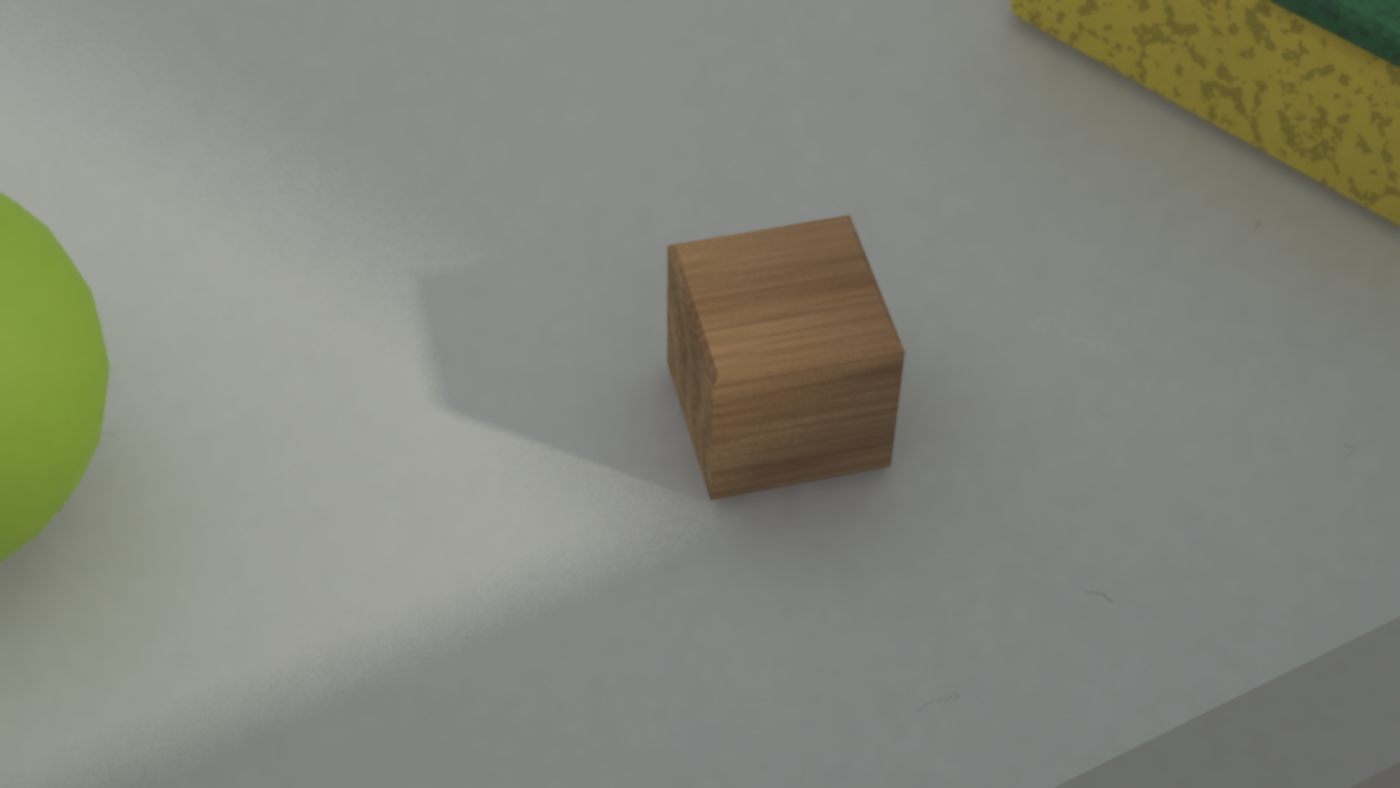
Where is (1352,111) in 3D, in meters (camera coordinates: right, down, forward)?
(0.104, -0.045, 0.375)

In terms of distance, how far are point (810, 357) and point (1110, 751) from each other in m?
0.07

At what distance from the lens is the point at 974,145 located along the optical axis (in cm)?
39.6

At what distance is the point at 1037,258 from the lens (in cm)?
37.9

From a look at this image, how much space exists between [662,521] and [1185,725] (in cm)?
12.3

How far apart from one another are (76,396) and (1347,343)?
0.19 m

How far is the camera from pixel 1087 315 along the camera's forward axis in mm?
371

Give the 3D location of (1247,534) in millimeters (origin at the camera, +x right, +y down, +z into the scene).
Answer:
(80, 20, 344)

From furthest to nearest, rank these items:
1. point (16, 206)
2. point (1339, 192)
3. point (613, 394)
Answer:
point (1339, 192)
point (613, 394)
point (16, 206)

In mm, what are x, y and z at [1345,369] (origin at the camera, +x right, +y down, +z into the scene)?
(100, -4, 365)

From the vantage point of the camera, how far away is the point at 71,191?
1.266 feet

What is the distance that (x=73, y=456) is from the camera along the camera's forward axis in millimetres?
318

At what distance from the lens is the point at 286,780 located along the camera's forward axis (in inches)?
12.40

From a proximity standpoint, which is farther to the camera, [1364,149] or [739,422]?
[1364,149]

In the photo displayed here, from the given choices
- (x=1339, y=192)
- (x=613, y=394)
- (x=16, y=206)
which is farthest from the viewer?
(x=1339, y=192)

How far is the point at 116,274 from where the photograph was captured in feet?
1.23

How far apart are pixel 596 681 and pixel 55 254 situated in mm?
94

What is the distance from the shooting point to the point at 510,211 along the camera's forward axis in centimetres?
38.4

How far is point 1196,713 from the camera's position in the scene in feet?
1.06

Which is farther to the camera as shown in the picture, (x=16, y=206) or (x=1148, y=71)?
(x=1148, y=71)

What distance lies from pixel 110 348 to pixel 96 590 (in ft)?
0.15

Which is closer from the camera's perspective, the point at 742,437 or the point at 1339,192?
the point at 742,437

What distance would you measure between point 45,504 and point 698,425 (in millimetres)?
92
